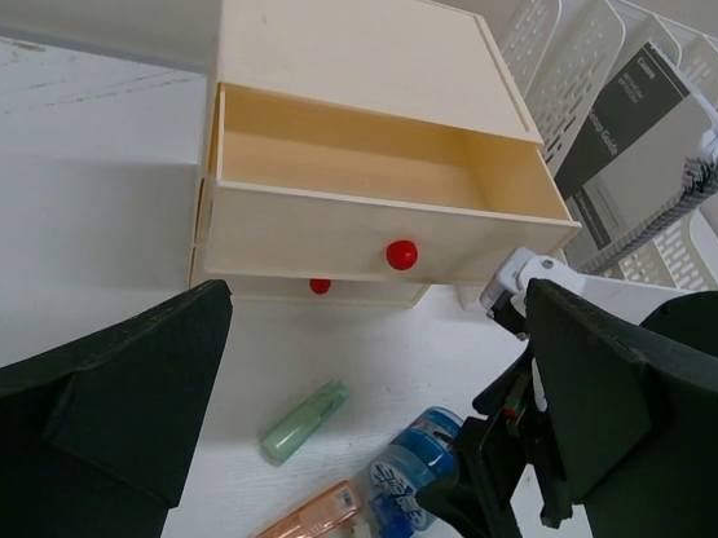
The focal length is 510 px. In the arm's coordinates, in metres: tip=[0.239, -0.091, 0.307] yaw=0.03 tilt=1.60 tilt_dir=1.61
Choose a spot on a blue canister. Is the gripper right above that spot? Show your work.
Blue canister: pixel (418, 457)
Going straight down, the gripper lands at: (237, 515)
Offset right in the picture: about 0.119 m
Offset up in the picture: about 0.037 m
Picture right, in the arm's axes = (cos(yaw), sin(yaw)) = (cos(0.03), sin(0.03)) = (1.000, 0.030)
Picture up, in the arm's axes = (-sin(yaw), cos(yaw)) = (-0.030, 1.000)
Move = offset right * picture right + offset up * picture up = 0.119 * (1.000, 0.030) + 0.037 * (-0.030, 1.000) = (0.118, 0.041) m
Goal = tip + move = (0.239, -0.091) + (0.118, 0.041) = (0.357, -0.050) m
Distance to move = sqrt(0.118^2 + 0.041^2) = 0.125 m
Lined up (within 0.02 m)? 0.125 >= 0.02, so no
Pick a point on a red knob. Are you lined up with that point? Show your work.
Red knob: pixel (400, 254)
Going straight down, the gripper lands at: (237, 515)
Offset right in the picture: about 0.049 m
Offset up in the picture: about 0.104 m
Picture right, in the arm's axes = (cos(yaw), sin(yaw)) = (cos(0.03), sin(0.03)) = (1.000, 0.030)
Picture up, in the arm's axes = (-sin(yaw), cos(yaw)) = (-0.030, 1.000)
Move = offset right * picture right + offset up * picture up = 0.049 * (1.000, 0.030) + 0.104 * (-0.030, 1.000) = (0.046, 0.105) m
Goal = tip + move = (0.239, -0.091) + (0.046, 0.105) = (0.285, 0.014) m
Distance to move = sqrt(0.046^2 + 0.105^2) = 0.115 m
Lined up (within 0.02 m)? 0.115 >= 0.02, so no
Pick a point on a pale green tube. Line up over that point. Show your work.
Pale green tube: pixel (289, 435)
Going straight down, the gripper lands at: (237, 515)
Offset right in the picture: about 0.029 m
Offset up in the picture: about 0.058 m
Picture right, in the arm's axes = (cos(yaw), sin(yaw)) = (cos(0.03), sin(0.03)) = (1.000, 0.030)
Picture up, in the arm's axes = (-sin(yaw), cos(yaw)) = (-0.030, 1.000)
Move = offset right * picture right + offset up * picture up = 0.029 * (1.000, 0.030) + 0.058 * (-0.030, 1.000) = (0.027, 0.059) m
Goal = tip + move = (0.239, -0.091) + (0.027, 0.059) = (0.266, -0.032) m
Distance to move = sqrt(0.027^2 + 0.059^2) = 0.065 m
Lined up already (within 0.02 m)? 0.065 >= 0.02, so no
